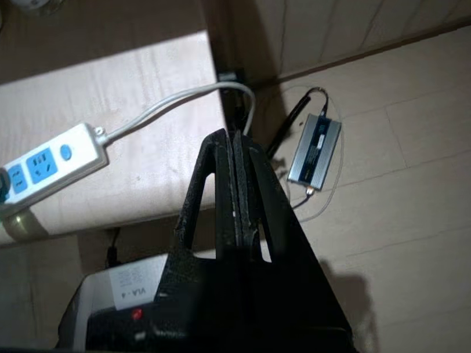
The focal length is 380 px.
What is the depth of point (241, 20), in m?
0.811
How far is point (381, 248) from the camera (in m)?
1.059
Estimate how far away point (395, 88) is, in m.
1.134
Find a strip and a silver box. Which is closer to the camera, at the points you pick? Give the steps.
Strip: pixel (55, 165), depth ≈ 45.1 cm
Silver box: pixel (315, 150), depth ≈ 109.5 cm
Depths: 45.1 < 109.5
Closer: strip
